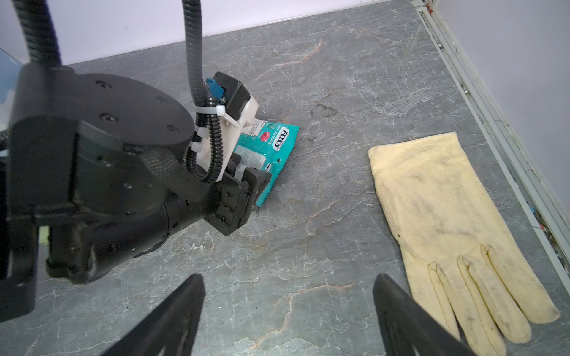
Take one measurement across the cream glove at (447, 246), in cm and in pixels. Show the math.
Actual size: about 13.9 cm
Edges: (405, 271), (501, 215)
Size in pixels = sqrt((501 - 405)^2 + (271 - 215)^2) = 111 px
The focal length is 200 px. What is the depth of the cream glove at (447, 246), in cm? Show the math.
Distance = focal length * actual size / size in pixels = 200 * 13.9 / 111 = 25.0 cm
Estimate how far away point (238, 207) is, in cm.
21.2
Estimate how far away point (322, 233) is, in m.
0.281
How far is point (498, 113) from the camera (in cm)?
36.1
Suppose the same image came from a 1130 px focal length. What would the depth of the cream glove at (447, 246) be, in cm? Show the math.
Distance = focal length * actual size / size in pixels = 1130 * 13.9 / 111 = 141.5 cm
